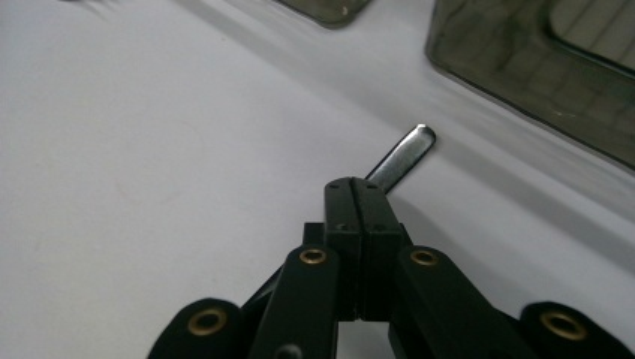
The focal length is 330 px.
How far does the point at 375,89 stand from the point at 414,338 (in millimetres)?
97

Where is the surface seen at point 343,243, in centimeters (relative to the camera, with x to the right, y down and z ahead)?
(0.6, 1.4, 7.2)

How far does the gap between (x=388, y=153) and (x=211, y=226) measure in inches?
2.75

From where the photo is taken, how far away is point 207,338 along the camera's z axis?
0.165 ft

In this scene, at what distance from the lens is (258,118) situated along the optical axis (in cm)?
13.5

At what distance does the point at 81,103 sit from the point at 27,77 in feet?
0.143

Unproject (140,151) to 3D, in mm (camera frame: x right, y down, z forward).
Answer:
(-75, -12, 137)

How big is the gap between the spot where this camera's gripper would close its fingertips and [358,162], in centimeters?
1.6

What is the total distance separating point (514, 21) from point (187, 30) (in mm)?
143

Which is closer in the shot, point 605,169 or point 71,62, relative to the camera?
point 605,169

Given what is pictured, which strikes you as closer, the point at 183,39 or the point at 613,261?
the point at 613,261

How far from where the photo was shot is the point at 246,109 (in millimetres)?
137

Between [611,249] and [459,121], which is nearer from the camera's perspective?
[611,249]

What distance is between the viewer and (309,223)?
0.089 m

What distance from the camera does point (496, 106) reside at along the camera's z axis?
120mm

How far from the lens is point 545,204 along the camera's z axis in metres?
0.104

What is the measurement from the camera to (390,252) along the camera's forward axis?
71 mm

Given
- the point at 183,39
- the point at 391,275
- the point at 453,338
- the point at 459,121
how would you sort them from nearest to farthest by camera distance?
the point at 453,338, the point at 391,275, the point at 459,121, the point at 183,39

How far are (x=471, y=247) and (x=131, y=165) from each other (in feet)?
0.437

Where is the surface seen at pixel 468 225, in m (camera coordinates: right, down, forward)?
(0.049, 0.015, 0.105)

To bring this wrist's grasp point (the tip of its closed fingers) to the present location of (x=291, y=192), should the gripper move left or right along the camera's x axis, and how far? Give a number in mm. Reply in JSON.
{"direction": "left", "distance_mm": 18}

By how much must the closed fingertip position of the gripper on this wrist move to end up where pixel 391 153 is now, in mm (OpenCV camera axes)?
(18, -16, 7)

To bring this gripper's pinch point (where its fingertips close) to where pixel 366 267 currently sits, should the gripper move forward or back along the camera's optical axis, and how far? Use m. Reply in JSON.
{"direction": "back", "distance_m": 0.040}

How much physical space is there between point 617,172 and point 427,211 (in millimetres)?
62

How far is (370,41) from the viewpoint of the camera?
0.142 meters

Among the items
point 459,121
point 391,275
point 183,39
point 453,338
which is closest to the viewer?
point 453,338

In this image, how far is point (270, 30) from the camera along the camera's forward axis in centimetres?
15.4
